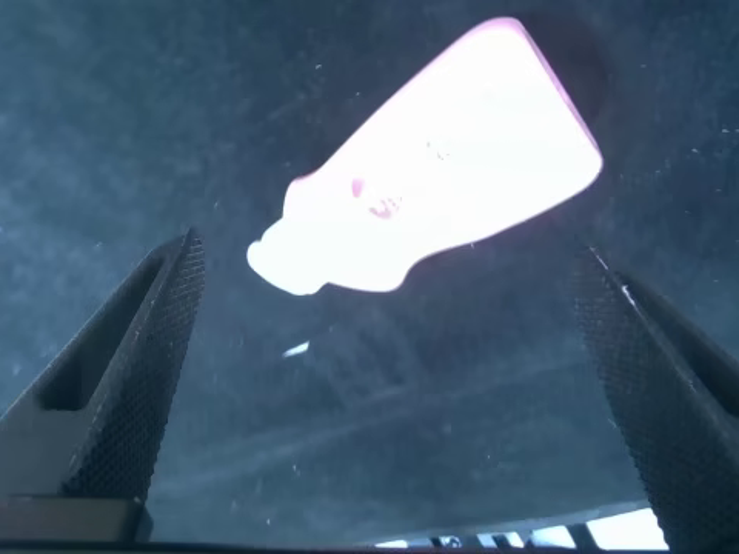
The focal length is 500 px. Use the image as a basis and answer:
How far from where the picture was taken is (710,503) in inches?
2.95

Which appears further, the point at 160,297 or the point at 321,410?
the point at 321,410

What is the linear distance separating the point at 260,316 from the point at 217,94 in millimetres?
102

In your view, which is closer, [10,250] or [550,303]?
[550,303]

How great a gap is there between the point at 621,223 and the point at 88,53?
0.604 feet

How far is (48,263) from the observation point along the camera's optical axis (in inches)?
8.97

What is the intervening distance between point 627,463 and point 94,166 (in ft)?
0.925

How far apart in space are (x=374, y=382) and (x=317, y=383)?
30mm

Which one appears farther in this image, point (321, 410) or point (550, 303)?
point (321, 410)

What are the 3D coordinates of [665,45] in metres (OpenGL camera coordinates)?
(0.078, 0.061, -0.135)

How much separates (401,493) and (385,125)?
9.86 inches

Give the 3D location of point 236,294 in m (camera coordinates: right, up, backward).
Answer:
(-0.059, -0.008, -0.220)

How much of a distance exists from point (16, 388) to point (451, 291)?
0.288 metres

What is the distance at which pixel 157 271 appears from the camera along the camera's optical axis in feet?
0.342

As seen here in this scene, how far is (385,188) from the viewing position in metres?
0.147

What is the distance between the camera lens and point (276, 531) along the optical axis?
1.247 ft

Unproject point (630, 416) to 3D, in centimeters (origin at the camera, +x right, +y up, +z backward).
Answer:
(5.1, -2.7, -9.8)

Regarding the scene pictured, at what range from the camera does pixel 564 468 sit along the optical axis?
26.9cm

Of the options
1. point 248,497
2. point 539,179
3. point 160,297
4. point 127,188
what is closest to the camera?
point 160,297

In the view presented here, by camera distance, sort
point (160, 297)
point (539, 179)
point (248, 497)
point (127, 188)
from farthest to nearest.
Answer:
point (248, 497) → point (127, 188) → point (539, 179) → point (160, 297)

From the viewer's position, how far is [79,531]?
0.190ft

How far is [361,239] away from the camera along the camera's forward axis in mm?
160

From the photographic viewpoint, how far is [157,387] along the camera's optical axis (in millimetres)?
94
